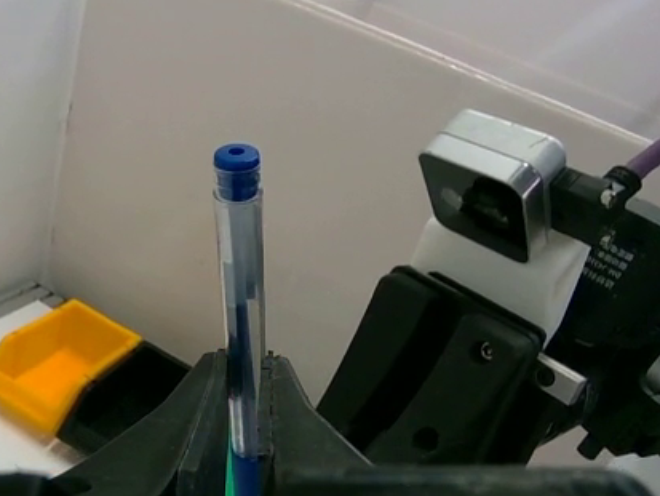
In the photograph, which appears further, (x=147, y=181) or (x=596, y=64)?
(x=596, y=64)

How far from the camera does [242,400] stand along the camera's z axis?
5.63 inches

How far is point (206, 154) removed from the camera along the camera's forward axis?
2.946ft

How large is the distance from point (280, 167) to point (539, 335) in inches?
27.03

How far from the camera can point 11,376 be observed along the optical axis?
76.8cm

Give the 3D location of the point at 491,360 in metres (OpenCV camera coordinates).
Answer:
(0.051, 0.036, 0.205)

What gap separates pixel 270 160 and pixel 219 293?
0.23 m

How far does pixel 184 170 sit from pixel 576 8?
1.46m

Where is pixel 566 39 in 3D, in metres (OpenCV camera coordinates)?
(0.680, -0.602, 1.929)

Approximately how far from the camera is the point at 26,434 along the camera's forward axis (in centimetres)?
71.7

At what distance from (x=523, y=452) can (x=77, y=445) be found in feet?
2.06

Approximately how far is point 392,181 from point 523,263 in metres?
0.62

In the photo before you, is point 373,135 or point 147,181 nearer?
point 373,135

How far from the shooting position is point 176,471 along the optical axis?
76 mm

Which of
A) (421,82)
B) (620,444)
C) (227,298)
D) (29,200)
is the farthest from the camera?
(29,200)

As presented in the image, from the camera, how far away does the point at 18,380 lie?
777 mm

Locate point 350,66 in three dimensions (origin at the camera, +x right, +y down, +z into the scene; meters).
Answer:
(0.024, -0.224, 0.801)

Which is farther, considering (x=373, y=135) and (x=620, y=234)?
(x=373, y=135)

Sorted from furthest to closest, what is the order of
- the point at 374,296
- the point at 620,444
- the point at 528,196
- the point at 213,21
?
the point at 213,21 > the point at 620,444 > the point at 374,296 > the point at 528,196

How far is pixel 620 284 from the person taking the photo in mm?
266

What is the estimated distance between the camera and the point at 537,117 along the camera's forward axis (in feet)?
2.47

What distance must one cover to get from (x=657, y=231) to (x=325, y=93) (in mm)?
610

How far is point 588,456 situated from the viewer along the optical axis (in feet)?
1.11
